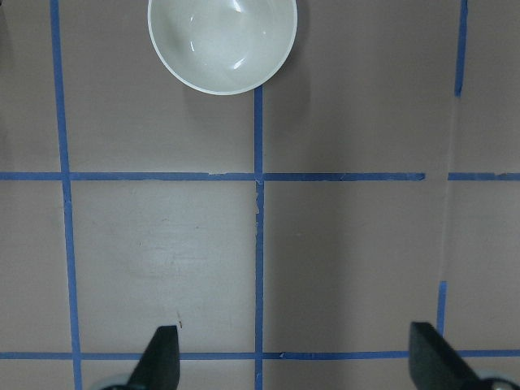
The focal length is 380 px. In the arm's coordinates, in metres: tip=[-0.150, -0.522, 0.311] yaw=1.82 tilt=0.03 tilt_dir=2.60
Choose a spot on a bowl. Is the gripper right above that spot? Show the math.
Bowl: at (223, 46)
Going straight down, the gripper lands at: (268, 219)
Error right in the image ≈ -0.051 m
Error up in the image ≈ 0.209 m
Image right, in the arm's axes = (cos(yaw), sin(yaw)) = (cos(1.82), sin(1.82)) = (-0.247, 0.969)
Image up, in the arm's axes = (-sin(yaw), cos(yaw)) = (-0.969, -0.247)
Move = error right × image right + error up × image up = -0.051 × (-0.247, 0.969) + 0.209 × (-0.969, -0.247) = (-0.190, -0.101) m
New position = tip + move = (-0.150, -0.522) + (-0.190, -0.101) = (-0.340, -0.623) m
Length of the move = √((-0.190)² + (-0.101)²) = 0.215 m
Lined up (within 0.02 m)? 0.215 ≥ 0.02, so no
